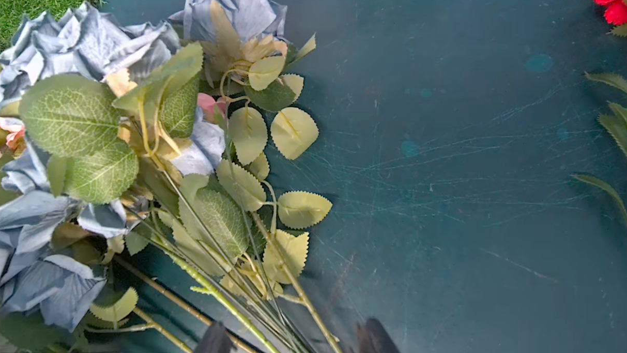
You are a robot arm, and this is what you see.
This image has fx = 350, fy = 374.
I need to know whether the stems at (274, 340) is less than 320 mm from the hand's fingertips. True or false? True.
